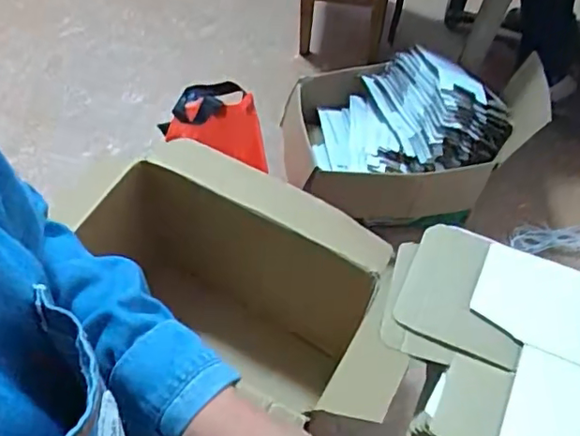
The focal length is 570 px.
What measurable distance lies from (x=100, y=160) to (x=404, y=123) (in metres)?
0.683

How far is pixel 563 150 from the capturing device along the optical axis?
56.03 inches

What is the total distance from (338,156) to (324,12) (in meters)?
0.488

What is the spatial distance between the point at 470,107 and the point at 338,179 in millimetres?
328

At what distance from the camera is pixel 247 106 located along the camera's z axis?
1.018m

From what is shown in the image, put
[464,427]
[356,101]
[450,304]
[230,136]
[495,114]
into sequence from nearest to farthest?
[464,427]
[450,304]
[230,136]
[495,114]
[356,101]

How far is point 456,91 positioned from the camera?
1194 millimetres

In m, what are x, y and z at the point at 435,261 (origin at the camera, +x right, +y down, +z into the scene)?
(0.137, 0.041, 0.545)

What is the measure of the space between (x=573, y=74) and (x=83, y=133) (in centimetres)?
122.0

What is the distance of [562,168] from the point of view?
1.424 meters

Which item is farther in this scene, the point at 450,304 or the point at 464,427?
the point at 450,304

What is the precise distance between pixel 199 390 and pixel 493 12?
1.224 metres

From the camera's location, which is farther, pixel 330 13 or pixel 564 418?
pixel 330 13

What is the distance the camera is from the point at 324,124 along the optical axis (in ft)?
4.272

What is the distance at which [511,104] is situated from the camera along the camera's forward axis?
4.188 ft

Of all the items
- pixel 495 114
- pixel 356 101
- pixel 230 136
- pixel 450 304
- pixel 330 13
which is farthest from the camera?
pixel 330 13

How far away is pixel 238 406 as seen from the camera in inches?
13.93

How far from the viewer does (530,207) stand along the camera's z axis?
4.380ft

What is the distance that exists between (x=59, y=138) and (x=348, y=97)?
2.307 ft

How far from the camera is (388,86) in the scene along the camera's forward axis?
1300mm

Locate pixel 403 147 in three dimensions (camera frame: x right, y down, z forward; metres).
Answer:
(0.245, -0.152, 1.247)

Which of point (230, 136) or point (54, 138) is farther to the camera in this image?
point (54, 138)

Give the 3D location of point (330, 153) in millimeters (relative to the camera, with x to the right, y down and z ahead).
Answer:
(92, -148, 1312)
